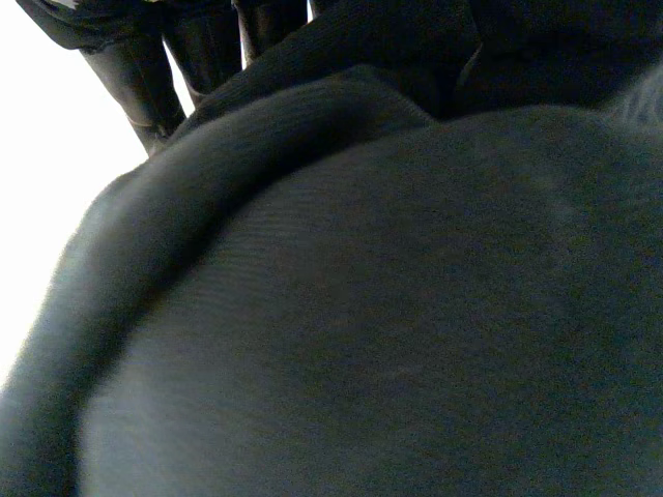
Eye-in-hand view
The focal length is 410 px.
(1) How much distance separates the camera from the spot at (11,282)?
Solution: Roughly 521 mm from the viewpoint.
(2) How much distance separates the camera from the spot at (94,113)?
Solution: Roughly 600 mm from the viewpoint.
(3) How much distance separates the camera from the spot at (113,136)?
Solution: Roughly 595 mm from the viewpoint.
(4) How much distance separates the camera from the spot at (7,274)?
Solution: Roughly 522 mm from the viewpoint.
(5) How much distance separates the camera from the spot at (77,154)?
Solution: Roughly 580 mm from the viewpoint.
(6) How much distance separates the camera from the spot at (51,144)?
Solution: Roughly 579 mm from the viewpoint.
